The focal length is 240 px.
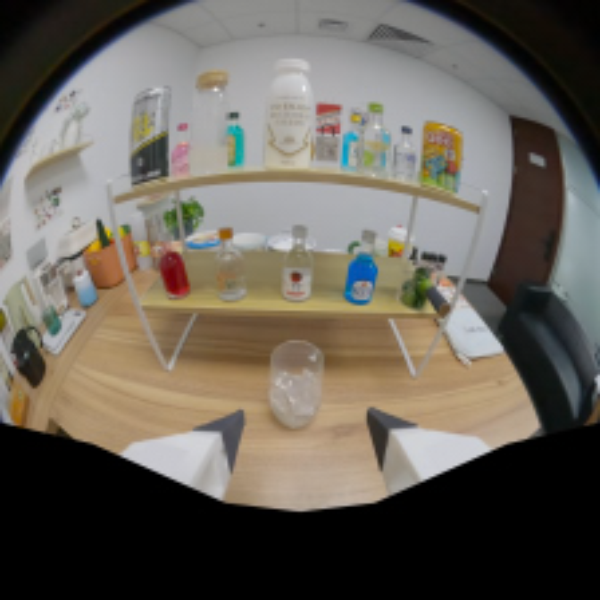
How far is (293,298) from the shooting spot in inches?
12.23

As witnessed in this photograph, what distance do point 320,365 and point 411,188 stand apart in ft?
0.733

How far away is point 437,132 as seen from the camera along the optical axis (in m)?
0.178

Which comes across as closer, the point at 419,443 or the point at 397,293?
the point at 419,443

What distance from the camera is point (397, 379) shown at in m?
0.398

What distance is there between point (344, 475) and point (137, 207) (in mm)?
1624

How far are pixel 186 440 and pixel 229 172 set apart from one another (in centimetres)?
22.8

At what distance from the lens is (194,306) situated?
0.298 m

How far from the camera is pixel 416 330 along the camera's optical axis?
51.3 centimetres

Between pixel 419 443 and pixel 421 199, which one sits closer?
pixel 419 443

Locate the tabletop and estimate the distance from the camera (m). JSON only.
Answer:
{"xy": [162, 389], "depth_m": 0.349}

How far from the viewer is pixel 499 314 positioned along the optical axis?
183.9cm

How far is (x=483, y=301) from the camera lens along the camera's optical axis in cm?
204.5

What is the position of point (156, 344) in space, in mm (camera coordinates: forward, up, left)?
(342, -73, 245)

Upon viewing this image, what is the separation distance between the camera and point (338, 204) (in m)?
1.920

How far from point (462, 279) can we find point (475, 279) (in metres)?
2.862

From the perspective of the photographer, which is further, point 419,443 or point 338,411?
point 338,411

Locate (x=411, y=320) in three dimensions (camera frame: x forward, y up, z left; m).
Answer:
(0.547, -0.047, -0.281)
